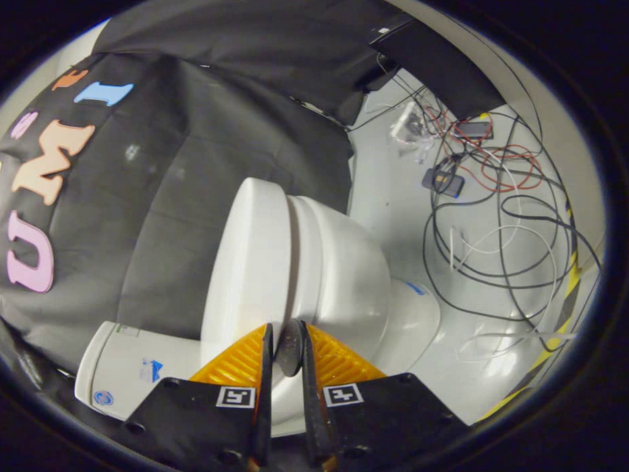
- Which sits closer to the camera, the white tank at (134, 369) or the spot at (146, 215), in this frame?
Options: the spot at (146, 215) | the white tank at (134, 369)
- the white tank at (134, 369)
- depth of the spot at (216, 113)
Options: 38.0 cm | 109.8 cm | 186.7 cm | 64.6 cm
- 64.6 cm
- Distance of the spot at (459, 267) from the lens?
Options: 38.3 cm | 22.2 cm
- 38.3 cm
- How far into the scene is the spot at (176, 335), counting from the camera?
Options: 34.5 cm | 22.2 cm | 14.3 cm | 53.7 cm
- 53.7 cm
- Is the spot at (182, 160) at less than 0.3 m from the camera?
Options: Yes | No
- No
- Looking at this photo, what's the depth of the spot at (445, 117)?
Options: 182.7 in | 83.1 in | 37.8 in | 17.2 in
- 17.2 in
